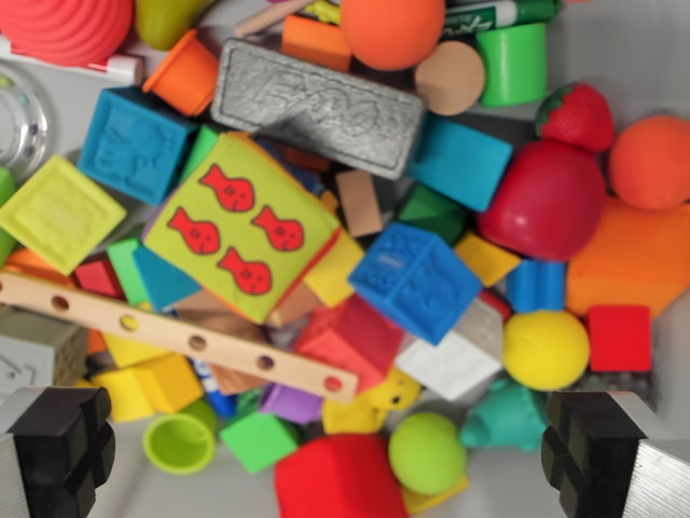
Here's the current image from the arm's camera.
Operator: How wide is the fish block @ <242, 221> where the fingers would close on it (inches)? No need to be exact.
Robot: About 3 inches across.
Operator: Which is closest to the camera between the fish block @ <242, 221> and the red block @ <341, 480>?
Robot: The fish block is the nearer one.
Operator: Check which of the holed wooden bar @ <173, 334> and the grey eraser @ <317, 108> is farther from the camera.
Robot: Probably the holed wooden bar.
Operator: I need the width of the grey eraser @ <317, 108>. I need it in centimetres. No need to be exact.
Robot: My estimate is 5 centimetres.
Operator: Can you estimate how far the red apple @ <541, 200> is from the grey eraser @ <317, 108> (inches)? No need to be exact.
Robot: Around 6 inches, point to point.
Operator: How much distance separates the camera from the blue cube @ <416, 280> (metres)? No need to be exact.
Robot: 0.34 metres.
